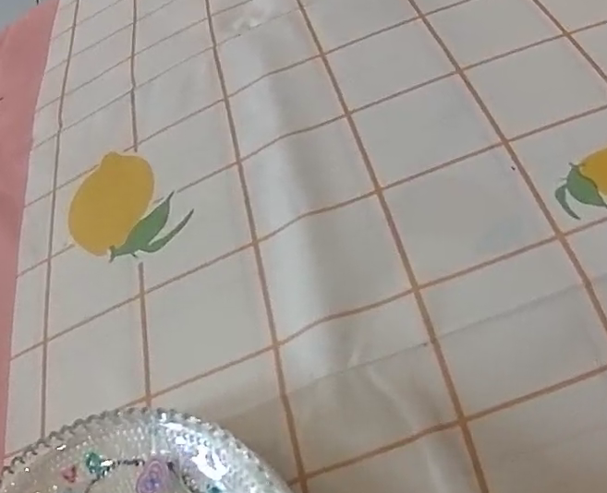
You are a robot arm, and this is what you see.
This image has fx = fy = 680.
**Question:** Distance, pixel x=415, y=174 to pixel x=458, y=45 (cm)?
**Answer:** ~7.6 centimetres

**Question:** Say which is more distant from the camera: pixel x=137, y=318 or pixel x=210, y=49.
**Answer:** pixel x=210, y=49

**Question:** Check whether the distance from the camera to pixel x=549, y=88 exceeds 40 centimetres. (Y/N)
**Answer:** N

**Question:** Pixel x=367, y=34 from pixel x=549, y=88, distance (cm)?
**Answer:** ~9.6 centimetres

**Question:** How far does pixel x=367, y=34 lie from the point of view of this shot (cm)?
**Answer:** ~31.4 centimetres

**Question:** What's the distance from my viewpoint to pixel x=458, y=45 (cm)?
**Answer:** ~28.6 centimetres

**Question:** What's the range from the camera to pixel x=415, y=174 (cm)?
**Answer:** ~24.9 centimetres

